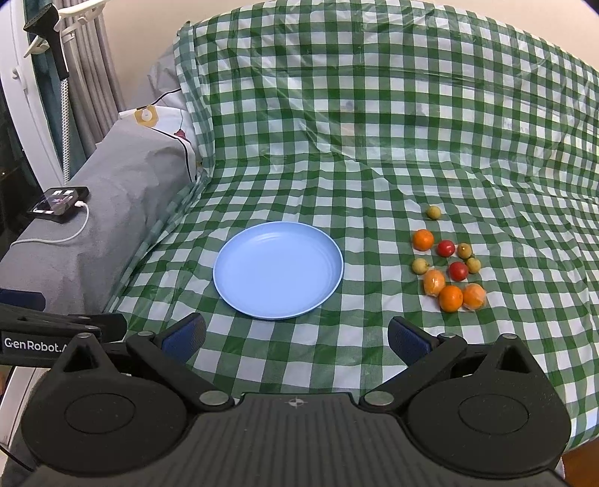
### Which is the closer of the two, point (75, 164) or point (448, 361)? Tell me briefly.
Looks like point (448, 361).

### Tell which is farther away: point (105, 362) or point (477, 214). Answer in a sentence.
It's point (477, 214).

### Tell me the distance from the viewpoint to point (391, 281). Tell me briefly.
Roughly 0.411 m.

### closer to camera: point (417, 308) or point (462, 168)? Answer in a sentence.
Point (417, 308) sits closer.

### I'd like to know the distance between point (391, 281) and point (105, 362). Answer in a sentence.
The distance is about 0.402 m.

